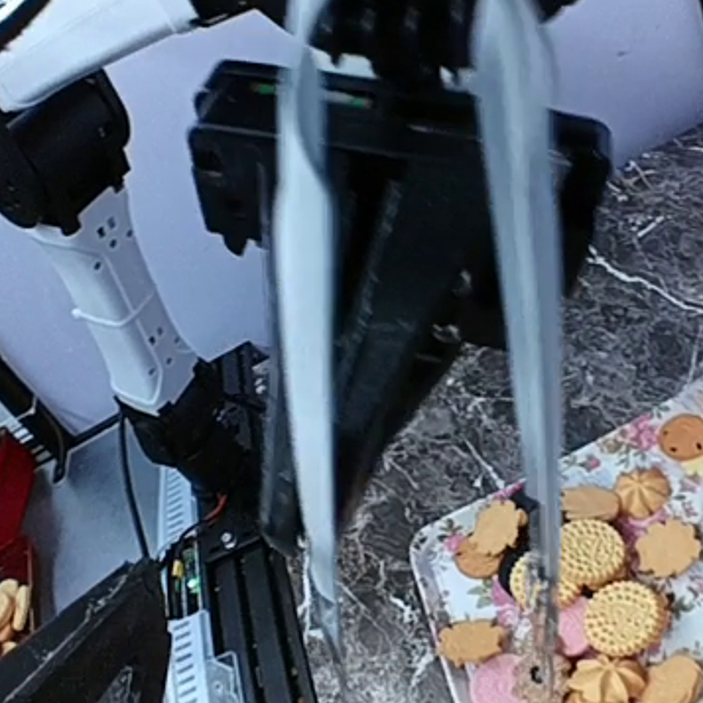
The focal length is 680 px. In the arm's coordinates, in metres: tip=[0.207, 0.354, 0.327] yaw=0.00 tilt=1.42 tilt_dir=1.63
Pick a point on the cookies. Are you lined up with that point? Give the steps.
Cookies: pixel (625, 591)
Spot straight below the gripper: below the image
Offset right in the image ≈ 0.007 m
Offset up in the image ≈ 0.142 m
Image right, in the arm's axes = (cos(yaw), sin(yaw)) = (cos(0.00), sin(0.00)) = (1.000, 0.000)
Image up, in the arm's axes = (-sin(yaw), cos(yaw)) = (0.000, 1.000)
Move = offset right · image right + offset up · image up = 0.007 · (1.000, 0.000) + 0.142 · (0.000, 1.000) = (0.007, 0.142) m
Target = tip + move = (0.207, 0.354) + (0.007, 0.142) = (0.214, 0.496) m
Length of the move = √(0.007² + 0.142²) = 0.142 m
Lined up (within 0.02 m)? 0.142 ≥ 0.02, so no
